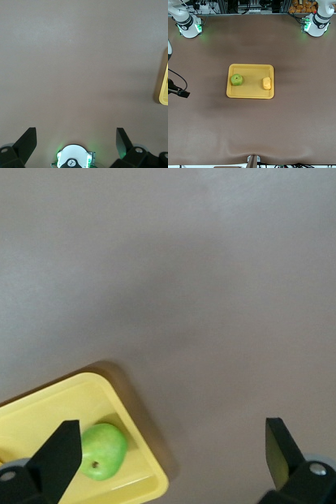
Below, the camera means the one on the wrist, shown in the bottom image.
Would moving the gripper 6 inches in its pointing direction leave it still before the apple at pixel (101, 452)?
yep
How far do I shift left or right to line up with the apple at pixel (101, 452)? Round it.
left 5 inches
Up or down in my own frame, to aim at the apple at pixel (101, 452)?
down
